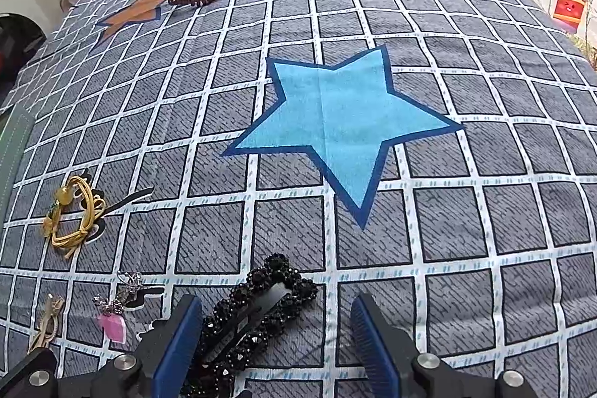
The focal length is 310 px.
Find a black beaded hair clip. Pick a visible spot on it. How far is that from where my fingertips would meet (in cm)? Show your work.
Where the fingertips would meet: pixel (277, 308), depth ≈ 12.9 cm
Black beaded hair clip: pixel (262, 305), depth ≈ 13.1 cm
Forward = object depth − fingertip depth = 13.1 − 12.9 = 0.2 cm
Right of the fingertips ≈ -0.6 cm
Down from the fingertips ≈ -0.1 cm
Total distance = √(forward² + right² + down²) = √(0.2² + (-0.6)² + (-0.1)²) = 0.6 cm
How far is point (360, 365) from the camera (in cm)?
11.6
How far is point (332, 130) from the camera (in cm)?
16.4
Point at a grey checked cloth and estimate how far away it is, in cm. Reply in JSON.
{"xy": [500, 234], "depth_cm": 12.1}
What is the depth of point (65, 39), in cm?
35.1
